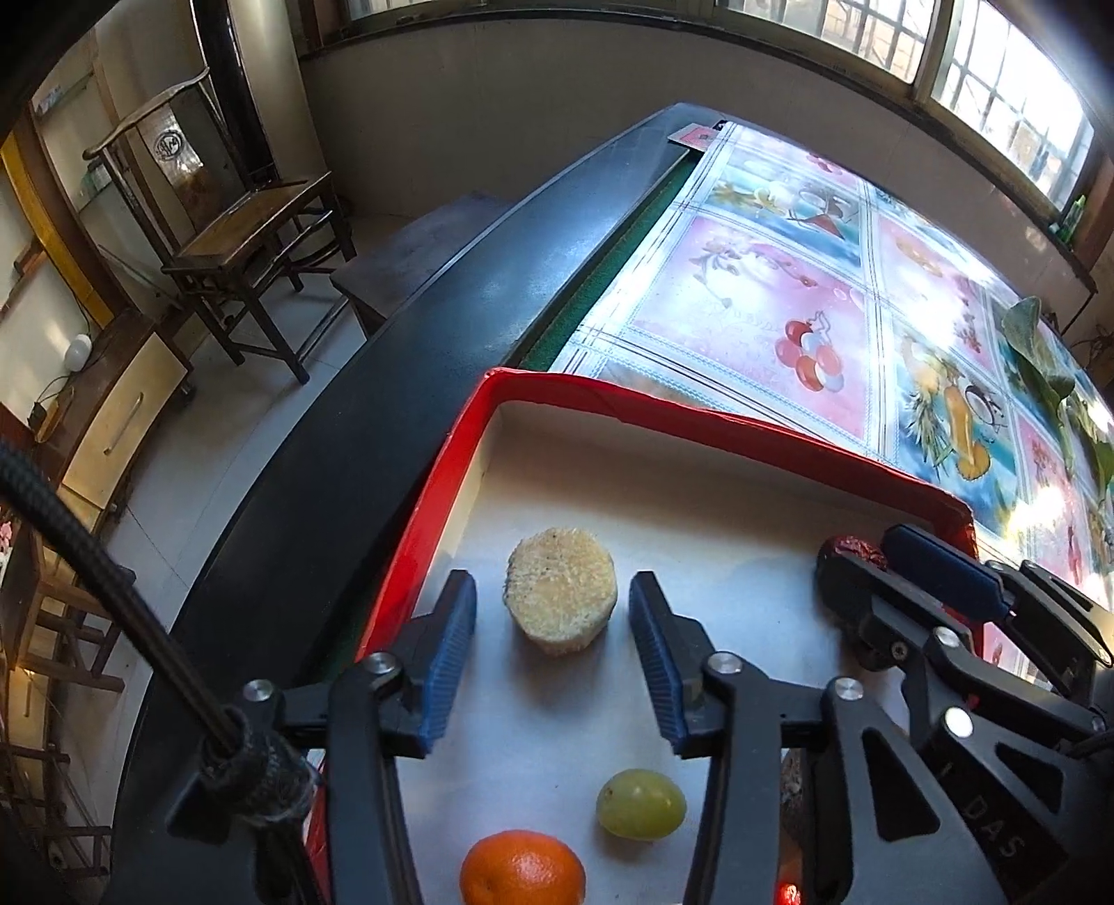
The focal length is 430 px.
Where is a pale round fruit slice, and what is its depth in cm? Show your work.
Position in the image: (558, 595)
Edges: (518, 544), (602, 628)
Span in pixels = sqrt((602 - 518)^2 + (628 - 544)^2) = 119 px
Actual span ≈ 3.1 cm
Depth = focal length * actual span / span in pixels = 430 * 3.1 / 119 = 11.2 cm
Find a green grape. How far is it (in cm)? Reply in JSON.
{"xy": [640, 803], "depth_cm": 8.2}
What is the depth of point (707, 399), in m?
0.161
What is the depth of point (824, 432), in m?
0.156
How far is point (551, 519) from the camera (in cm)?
13.4
